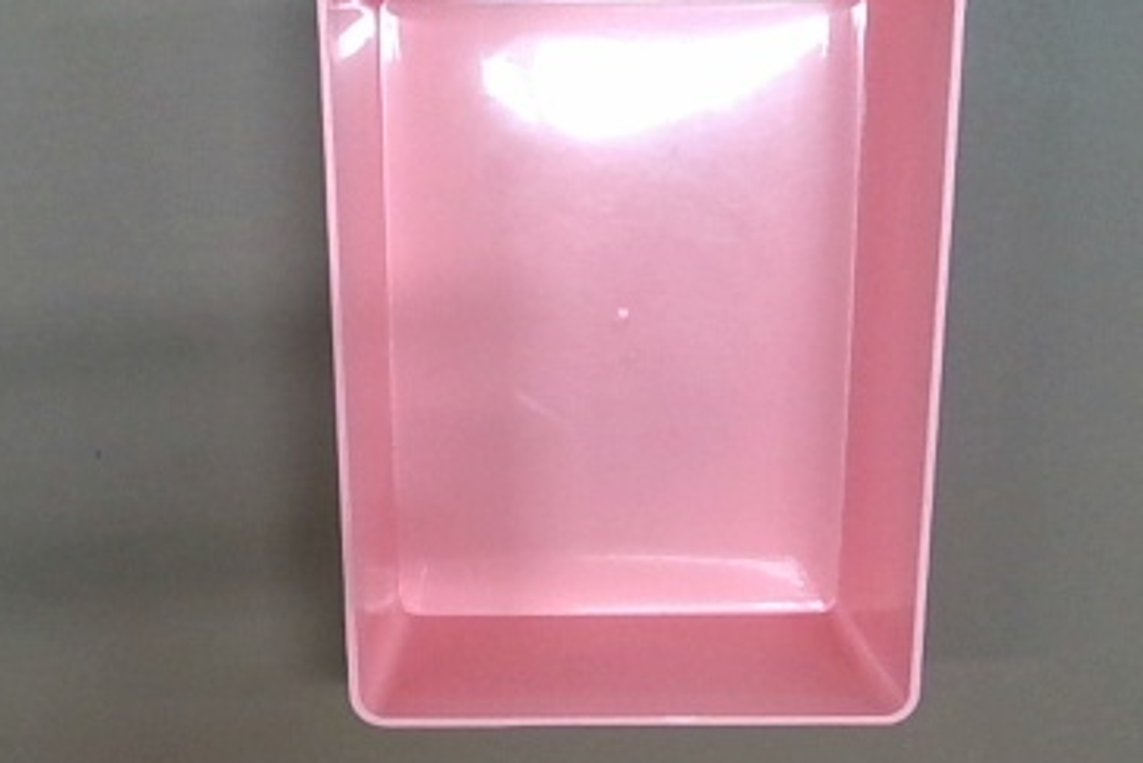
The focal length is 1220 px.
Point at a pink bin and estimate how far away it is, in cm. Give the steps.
Pixel: (912, 296)
Opposite edges: (334, 329), (943, 322)
Size in the image = √((943 − 334)² + (329 − 322)²) = 609 px
Real size ≈ 24.4 cm
Distance = focal length × real size / size in the image = 1220 × 24.4 / 609 = 48.9 cm
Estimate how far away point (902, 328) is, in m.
0.509
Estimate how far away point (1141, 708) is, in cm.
61.5
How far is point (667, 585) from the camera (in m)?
0.608
